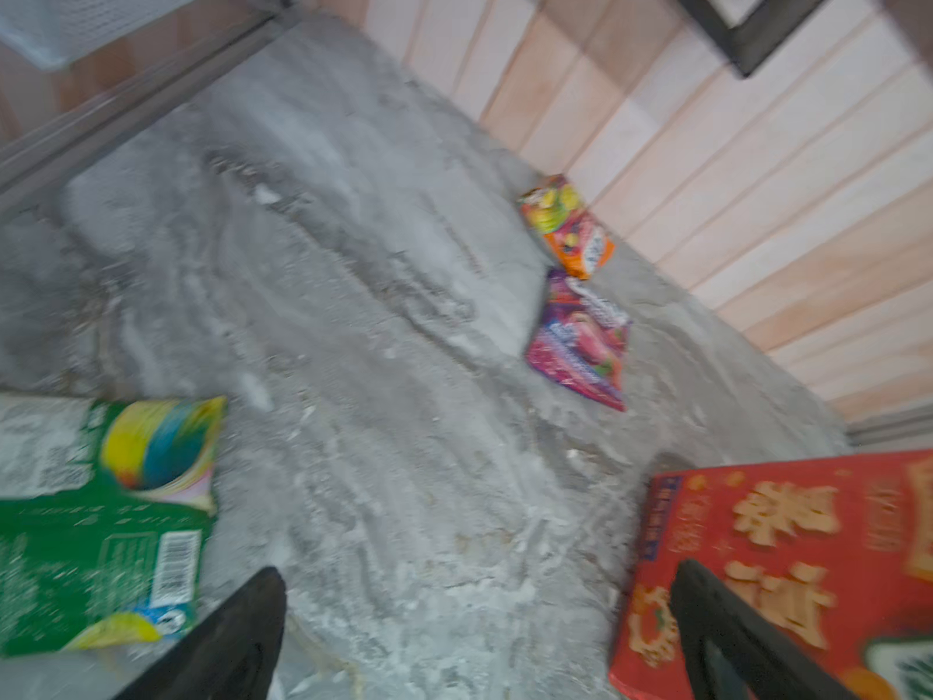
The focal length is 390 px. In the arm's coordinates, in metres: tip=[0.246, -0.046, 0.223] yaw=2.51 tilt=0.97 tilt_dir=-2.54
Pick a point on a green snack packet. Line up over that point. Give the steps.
Green snack packet: at (71, 497)
Going straight down, the gripper lands at: (334, 567)
Gap right in the image ≈ -0.149 m
Gap up in the image ≈ 0.036 m
Image right, in the arm's axes = (cos(yaw), sin(yaw)) = (cos(2.51), sin(2.51)) = (-0.807, 0.590)
Image up, in the arm's axes = (-sin(yaw), cos(yaw)) = (-0.590, -0.807)
Move = gap right × image right + gap up × image up = -0.149 × (-0.807, 0.590) + 0.036 × (-0.590, -0.807) = (0.099, -0.117) m
Goal = tip + move = (0.246, -0.046) + (0.099, -0.117) = (0.345, -0.163) m
Length of the move = √(0.099² + (-0.117)²) = 0.153 m
Lined up before the move (within 0.02 m)? 0.153 ≥ 0.02, so no
